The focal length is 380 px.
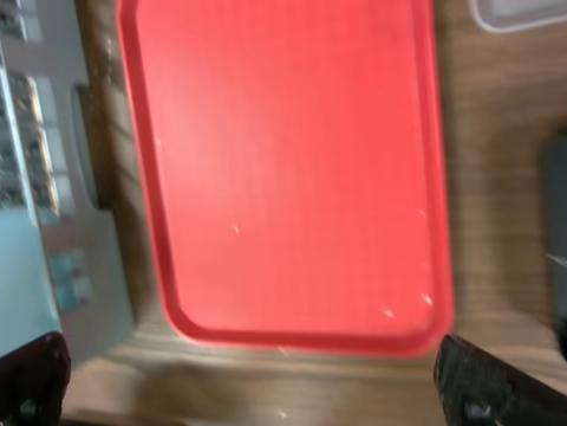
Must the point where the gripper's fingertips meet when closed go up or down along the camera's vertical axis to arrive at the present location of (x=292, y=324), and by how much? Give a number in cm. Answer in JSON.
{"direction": "down", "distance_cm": 8.3}

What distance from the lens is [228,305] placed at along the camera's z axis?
16.76 inches

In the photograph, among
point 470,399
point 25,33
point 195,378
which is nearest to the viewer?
point 470,399

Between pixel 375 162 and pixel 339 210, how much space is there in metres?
0.054

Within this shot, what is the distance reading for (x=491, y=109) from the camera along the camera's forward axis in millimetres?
324

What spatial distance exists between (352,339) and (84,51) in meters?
0.440

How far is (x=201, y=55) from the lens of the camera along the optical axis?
1.271 ft

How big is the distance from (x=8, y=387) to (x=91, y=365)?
518mm

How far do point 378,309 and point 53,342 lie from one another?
33.1 cm

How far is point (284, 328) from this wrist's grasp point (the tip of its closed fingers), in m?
0.328

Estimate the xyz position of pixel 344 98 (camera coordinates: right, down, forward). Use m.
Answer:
(0.055, -0.104, 0.354)

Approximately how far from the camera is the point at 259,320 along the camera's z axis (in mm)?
417

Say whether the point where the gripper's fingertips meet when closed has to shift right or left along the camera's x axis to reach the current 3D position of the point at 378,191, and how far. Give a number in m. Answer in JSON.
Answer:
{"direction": "right", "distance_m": 0.094}

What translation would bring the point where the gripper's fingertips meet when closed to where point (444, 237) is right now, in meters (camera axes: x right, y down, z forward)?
(0.145, -0.014, 0.244)

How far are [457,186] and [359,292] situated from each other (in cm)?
13.1

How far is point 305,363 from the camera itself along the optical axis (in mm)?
409

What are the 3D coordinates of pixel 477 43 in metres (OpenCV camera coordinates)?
(0.156, -0.136, 0.320)

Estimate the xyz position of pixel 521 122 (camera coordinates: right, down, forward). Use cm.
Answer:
(18.9, -7.2, 32.0)

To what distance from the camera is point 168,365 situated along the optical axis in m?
0.465

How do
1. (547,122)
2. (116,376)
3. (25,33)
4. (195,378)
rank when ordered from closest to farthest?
(547,122)
(25,33)
(195,378)
(116,376)

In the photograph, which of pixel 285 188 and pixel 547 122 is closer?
pixel 547 122

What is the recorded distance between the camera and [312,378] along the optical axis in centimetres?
41.0

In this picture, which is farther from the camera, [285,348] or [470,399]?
[285,348]

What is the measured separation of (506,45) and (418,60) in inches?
2.52

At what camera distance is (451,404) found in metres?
0.092

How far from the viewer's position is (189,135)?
0.406 meters

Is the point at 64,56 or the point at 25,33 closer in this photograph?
the point at 25,33
